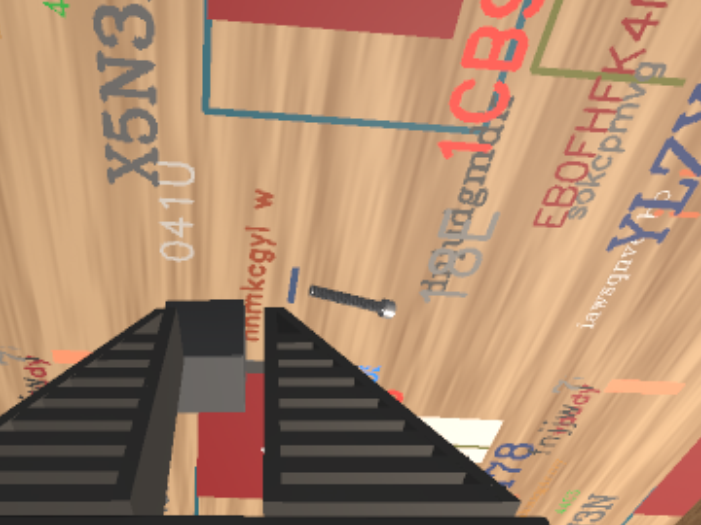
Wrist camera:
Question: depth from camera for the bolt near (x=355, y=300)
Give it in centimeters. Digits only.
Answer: 17.8

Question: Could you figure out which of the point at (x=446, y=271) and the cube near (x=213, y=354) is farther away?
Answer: point at (x=446, y=271)

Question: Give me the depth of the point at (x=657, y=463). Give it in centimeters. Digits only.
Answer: 26.3

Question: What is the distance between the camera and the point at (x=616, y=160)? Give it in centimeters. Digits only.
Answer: 16.5

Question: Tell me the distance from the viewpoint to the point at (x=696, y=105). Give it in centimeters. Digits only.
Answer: 15.8

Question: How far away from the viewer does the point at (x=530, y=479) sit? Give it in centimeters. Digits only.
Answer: 26.0

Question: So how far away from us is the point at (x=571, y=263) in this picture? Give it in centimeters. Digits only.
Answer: 18.6

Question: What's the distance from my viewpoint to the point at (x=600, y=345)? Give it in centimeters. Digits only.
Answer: 21.1

